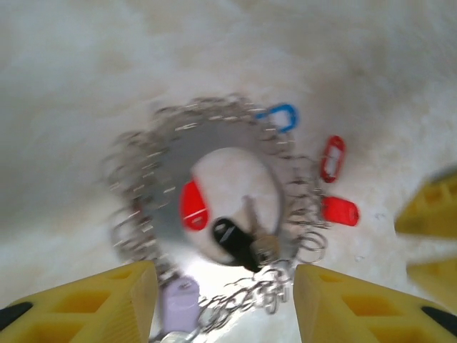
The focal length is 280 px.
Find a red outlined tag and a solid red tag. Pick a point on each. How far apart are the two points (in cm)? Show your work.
Red outlined tag: pixel (332, 157), depth ≈ 26.1 cm
Solid red tag: pixel (338, 211), depth ≈ 25.0 cm
Gap across the image ≈ 4.8 cm
Depth gap = 26.1 - 25.0 = 1.1 cm
Straight-line distance = √(gap across the image² + depth gap²) = √(4.8² + 1.1²) = 4.9 cm
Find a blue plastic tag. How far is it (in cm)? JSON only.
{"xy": [278, 115], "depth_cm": 24.2}
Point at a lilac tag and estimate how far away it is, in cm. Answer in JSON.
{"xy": [178, 304], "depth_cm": 18.0}
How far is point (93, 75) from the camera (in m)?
0.18
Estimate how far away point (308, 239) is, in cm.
23.8
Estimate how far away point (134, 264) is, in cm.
8.7
